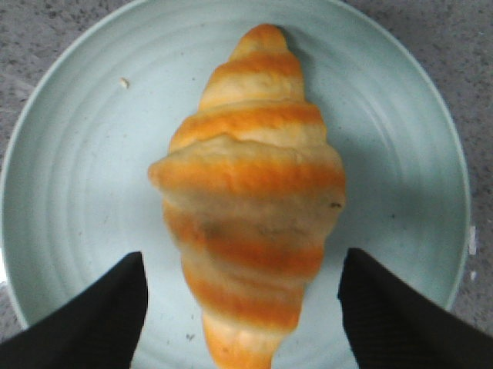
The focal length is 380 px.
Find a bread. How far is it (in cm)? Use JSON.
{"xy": [250, 180], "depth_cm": 13.3}
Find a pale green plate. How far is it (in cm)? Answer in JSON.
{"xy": [81, 207], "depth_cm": 17.3}
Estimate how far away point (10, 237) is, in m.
0.16
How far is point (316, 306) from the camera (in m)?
0.19
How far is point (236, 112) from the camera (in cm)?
14.4
